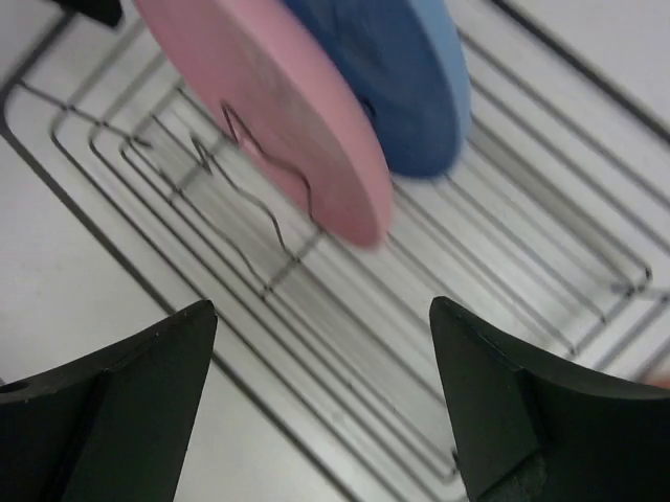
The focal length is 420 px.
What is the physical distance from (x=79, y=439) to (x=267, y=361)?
26.7cm

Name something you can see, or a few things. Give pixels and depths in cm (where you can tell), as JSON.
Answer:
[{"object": "blue plate", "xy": [403, 73]}, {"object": "rack floor", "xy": [440, 272], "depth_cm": 31.9}, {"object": "pink plate", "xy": [263, 105]}]

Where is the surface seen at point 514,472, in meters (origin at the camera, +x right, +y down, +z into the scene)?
(0.034, 0.042, 0.079)

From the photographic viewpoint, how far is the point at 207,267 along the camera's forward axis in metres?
0.341

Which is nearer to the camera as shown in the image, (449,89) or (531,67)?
(449,89)

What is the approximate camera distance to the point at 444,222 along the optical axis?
0.320m

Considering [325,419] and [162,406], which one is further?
[325,419]

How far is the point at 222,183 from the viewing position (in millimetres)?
342

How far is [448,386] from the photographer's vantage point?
0.416 ft

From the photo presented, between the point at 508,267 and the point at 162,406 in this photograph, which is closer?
the point at 162,406

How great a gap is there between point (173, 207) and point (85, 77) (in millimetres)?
144

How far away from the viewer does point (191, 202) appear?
34.5 cm

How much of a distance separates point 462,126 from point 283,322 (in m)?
0.204

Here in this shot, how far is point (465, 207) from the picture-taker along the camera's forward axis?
0.319 metres

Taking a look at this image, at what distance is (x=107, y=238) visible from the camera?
35.1 centimetres

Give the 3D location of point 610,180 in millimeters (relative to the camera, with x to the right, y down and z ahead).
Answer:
(206, -55, 308)

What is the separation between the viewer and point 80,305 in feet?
1.154

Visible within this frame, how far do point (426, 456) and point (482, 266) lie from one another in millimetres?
152
